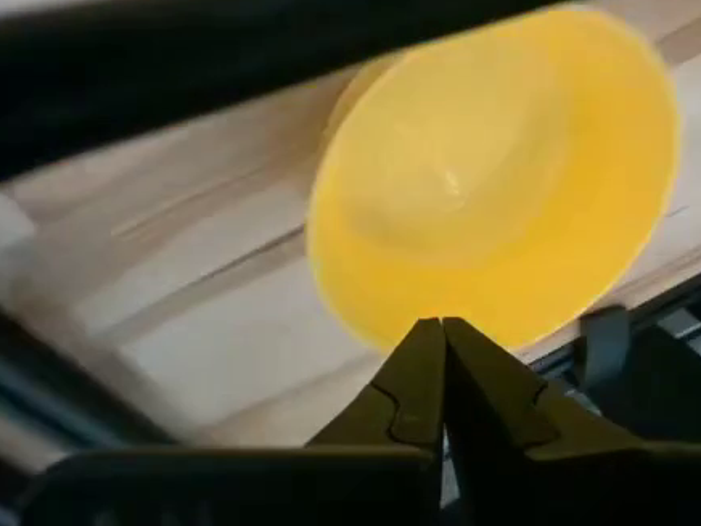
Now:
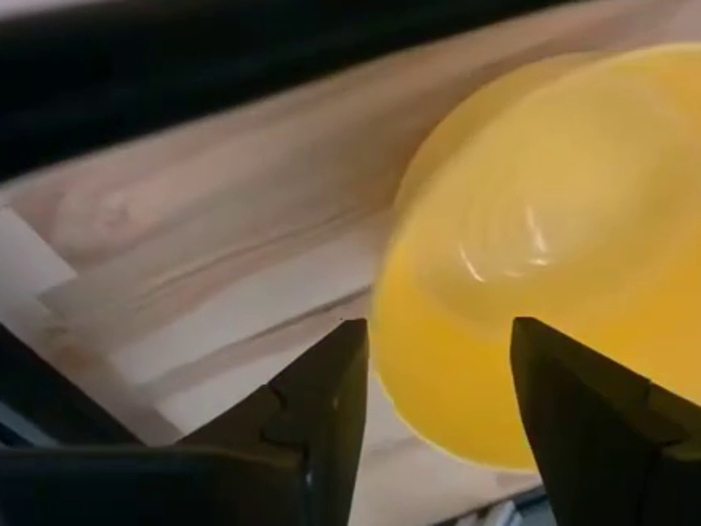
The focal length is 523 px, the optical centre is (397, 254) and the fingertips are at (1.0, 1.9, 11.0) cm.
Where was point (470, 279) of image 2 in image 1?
[393, 218]
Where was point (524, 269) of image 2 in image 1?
[442, 207]
